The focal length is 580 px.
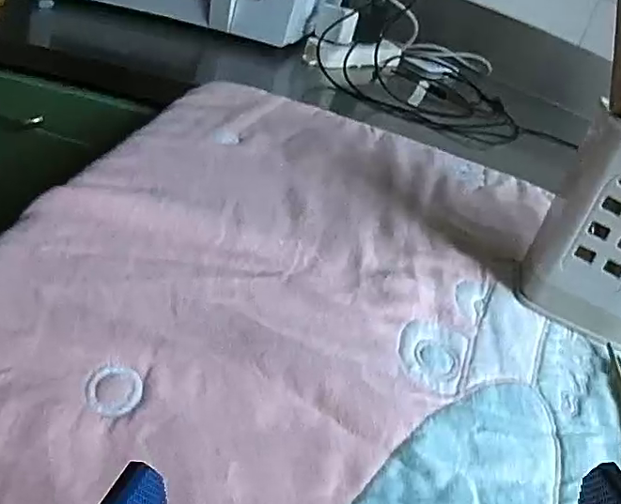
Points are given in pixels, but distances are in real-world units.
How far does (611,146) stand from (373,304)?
0.172 m

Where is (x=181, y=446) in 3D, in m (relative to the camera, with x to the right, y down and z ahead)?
(-0.054, 0.079, 0.226)

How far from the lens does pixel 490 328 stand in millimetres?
342

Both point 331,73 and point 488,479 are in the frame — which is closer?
point 488,479

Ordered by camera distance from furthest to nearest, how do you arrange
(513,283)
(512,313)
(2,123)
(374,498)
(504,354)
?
(2,123) → (513,283) → (512,313) → (504,354) → (374,498)

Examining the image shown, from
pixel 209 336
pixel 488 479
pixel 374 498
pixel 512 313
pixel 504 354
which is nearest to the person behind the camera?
pixel 374 498

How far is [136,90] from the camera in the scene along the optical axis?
2.051 ft

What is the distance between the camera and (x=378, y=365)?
0.960 feet

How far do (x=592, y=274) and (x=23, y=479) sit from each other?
0.341 metres

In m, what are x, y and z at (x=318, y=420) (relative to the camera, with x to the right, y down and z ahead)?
(0.003, 0.076, 0.254)

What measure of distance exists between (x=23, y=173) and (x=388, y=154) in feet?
1.636

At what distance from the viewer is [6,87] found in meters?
0.658

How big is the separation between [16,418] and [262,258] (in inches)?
6.78

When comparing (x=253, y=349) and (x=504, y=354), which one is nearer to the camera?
(x=253, y=349)

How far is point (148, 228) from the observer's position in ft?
1.112

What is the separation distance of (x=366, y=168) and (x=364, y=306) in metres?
0.184

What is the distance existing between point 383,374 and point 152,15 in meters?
0.712

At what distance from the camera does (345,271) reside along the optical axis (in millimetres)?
353

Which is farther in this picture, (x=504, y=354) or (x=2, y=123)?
(x=2, y=123)

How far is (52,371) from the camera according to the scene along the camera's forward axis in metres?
0.238

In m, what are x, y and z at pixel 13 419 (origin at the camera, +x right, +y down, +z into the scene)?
(-0.126, 0.066, 0.213)

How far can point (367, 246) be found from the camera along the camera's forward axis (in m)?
0.382

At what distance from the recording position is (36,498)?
0.187m
